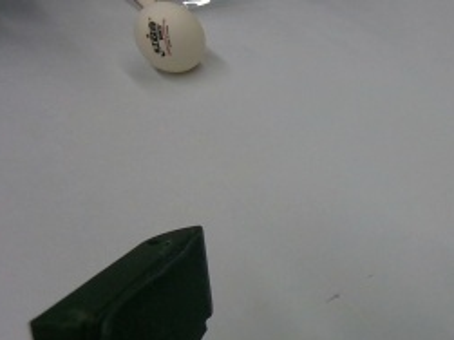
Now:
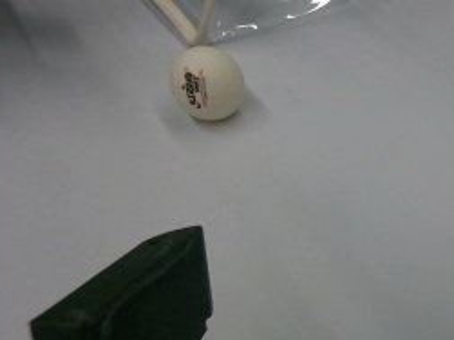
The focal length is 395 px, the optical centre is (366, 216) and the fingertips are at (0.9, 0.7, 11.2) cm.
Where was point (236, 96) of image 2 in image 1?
[197, 48]
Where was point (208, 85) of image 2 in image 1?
[171, 34]
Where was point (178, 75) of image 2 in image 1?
[142, 24]
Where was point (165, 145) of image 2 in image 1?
[133, 97]
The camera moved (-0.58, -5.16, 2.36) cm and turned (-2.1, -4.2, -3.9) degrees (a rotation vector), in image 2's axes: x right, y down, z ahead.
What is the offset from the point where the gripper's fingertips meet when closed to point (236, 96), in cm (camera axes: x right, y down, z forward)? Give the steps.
Same point in image 1: (197, 48)
Lens distortion: small
Corrected for the turn = (197, 48) rotated by (2.1, 4.2, 3.9) degrees = (240, 25)
Shift in y = 25 − 96 = -71 px
Pixels from centre = 25 − 216 = -191 px
Depth = (focal length × move down − pixels from centre × move ahead) ÷ shift = (395 × (-5.16) − (-191) × 2.36) ÷ (-71) = (-2038.2 − (-450.76)) ÷ (-71) = -1587.44 ÷ (-71) = 22.4 cm
Right of the camera = (x − centre x) × depth ÷ focal length = (236 − 366) × 22.4 ÷ 395 = -7.4 cm
Down from the camera = (y − centre y) × depth ÷ focal length = (96 − 216) × 22.4 ÷ 395 = -6.8 cm
From the fingertips = (right, down, depth) − fingertips = (-7.4, -6.8, 22.4) − (0.9, 0.7, 11.2) = (-8.3, -7.5, 11.2) cm
Between the fingers? no
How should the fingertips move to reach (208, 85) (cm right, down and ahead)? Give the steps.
Same point in image 1: (171, 34)
Lens distortion: small
Corrected for the turn = (171, 34) rotated by (2.1, 4.2, 3.9) degrees = (216, 10)
Shift in y = 10 − 85 = -75 px
Pixels from centre = 10 − 216 = -206 px
Depth = (focal length × move down − pixels from centre × move ahead) ÷ shift = (395 × (-5.16) − (-206) × 2.36) ÷ (-75) = (-2038.2 − (-486.16)) ÷ (-75) = -1552.04 ÷ (-75) = 20.7 cm
Right of the camera = (x − centre x) × depth ÷ focal length = (208 − 366) × 20.7 ÷ 395 = -8.3 cm
Down from the camera = (y − centre y) × depth ÷ focal length = (85 − 216) × 20.7 ÷ 395 = -6.9 cm
From the fingertips = (right, down, depth) − fingertips = (-8.3, -6.9, 20.7) − (0.9, 0.7, 11.2) = (-9.2, -7.6, 9.5) cm
Between the fingers? no
